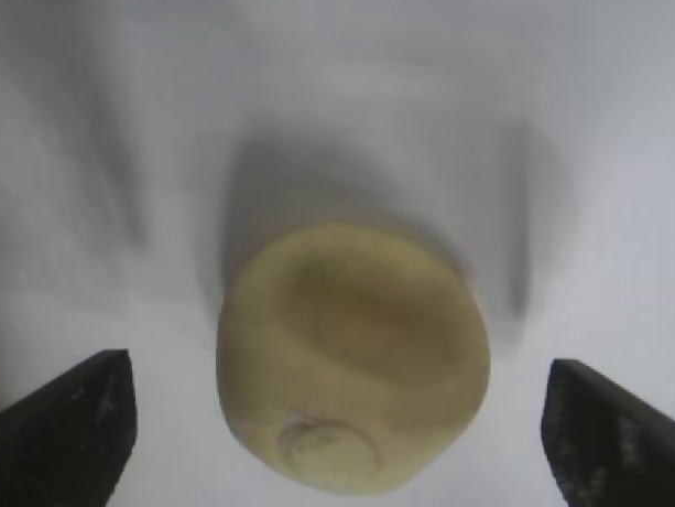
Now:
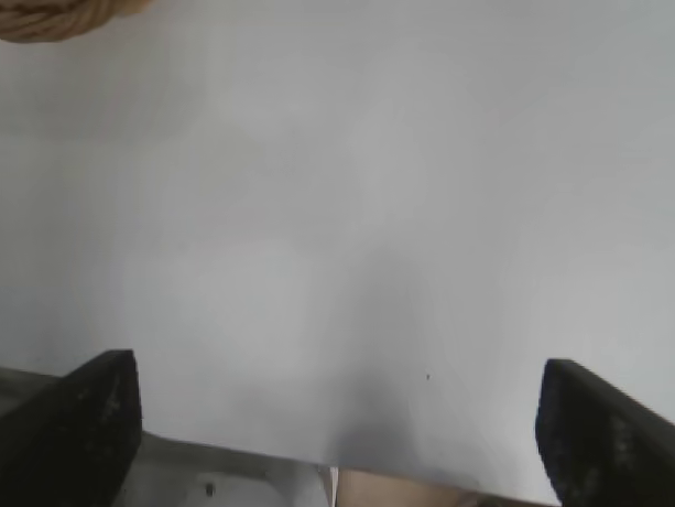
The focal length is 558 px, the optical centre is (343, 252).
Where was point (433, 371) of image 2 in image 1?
out of view
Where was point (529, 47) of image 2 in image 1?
out of view
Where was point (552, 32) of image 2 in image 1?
out of view
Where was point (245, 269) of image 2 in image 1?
out of view
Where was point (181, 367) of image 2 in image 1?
out of view
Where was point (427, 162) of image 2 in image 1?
out of view
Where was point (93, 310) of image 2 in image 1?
out of view
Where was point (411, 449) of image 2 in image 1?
out of view
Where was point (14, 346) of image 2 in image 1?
out of view
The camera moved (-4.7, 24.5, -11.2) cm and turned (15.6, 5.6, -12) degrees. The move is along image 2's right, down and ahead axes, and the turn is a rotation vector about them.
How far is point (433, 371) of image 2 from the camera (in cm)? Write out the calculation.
In image 1: out of view, so can't triangulate
Depth: about 29.3 cm
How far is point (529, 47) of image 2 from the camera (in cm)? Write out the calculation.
In image 1: out of view, so can't triangulate
Depth: about 26.5 cm
